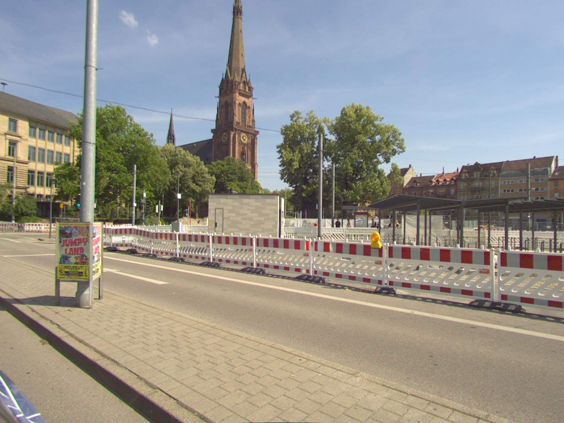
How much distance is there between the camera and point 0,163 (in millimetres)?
59555

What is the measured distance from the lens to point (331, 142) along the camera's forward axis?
65272 mm

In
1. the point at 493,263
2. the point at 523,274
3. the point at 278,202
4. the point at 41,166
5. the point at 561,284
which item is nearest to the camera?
the point at 493,263

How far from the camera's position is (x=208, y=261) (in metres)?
12.4

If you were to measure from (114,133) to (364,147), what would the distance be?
143ft

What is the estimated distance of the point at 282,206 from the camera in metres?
19.7

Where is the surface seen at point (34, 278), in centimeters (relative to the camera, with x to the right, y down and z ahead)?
(-554, 145, 791)

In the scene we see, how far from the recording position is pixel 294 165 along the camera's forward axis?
180 feet

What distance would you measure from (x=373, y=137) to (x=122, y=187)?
4201cm

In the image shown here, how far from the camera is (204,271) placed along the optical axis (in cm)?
1102

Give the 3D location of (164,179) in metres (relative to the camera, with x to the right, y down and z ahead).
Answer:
(-20.67, -5.44, 61.99)

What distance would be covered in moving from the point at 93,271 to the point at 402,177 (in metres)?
55.0

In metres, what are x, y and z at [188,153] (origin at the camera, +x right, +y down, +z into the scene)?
(-18.72, -11.34, 70.24)

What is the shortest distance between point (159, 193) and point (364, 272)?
59.1m

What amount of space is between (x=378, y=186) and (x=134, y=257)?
45377 mm

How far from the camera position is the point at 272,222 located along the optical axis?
1790 cm

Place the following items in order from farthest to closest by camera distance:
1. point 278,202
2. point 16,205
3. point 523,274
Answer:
point 16,205 → point 278,202 → point 523,274

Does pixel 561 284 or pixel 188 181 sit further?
pixel 188 181

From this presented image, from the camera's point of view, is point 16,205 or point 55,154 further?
point 55,154

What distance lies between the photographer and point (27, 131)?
6390 centimetres

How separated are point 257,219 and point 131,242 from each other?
6094 millimetres

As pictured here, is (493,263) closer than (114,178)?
Yes

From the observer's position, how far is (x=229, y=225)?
716 inches
